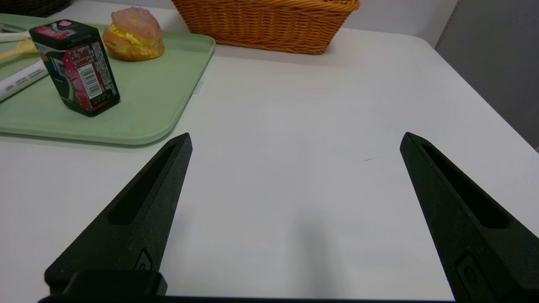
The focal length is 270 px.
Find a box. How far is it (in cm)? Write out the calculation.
Location: (77, 67)
Edges: (50, 78), (105, 52)
Apparent span = sqrt((105 - 50)^2 + (78 - 52)^2) = 61 px
Real span: about 5.7 cm
Depth = focal length * real span / apparent span = 270 * 5.7 / 61 = 25.2 cm
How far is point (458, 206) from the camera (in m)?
0.078
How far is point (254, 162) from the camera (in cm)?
25.0
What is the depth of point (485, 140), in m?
0.305
